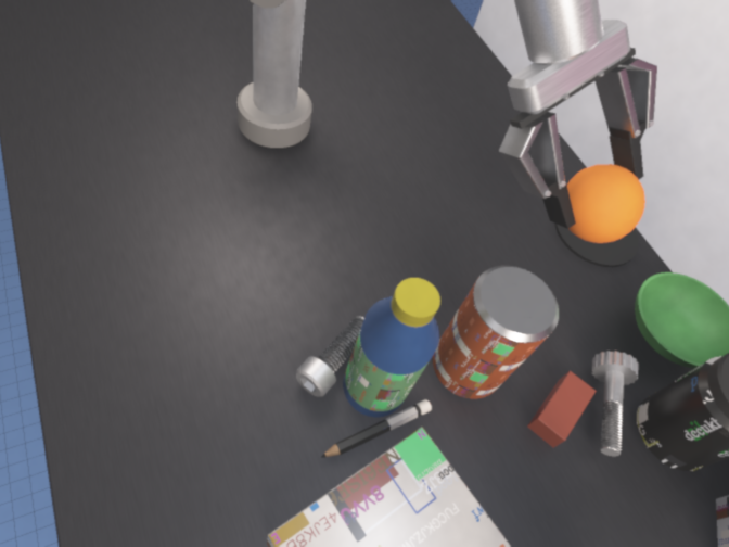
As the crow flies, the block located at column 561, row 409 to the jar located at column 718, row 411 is 0.114 meters.
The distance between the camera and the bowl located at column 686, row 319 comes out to 0.582 meters.
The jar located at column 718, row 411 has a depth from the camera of 0.422 meters.
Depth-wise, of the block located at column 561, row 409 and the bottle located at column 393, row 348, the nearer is the bottle.
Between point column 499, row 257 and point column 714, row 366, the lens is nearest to point column 714, row 366.
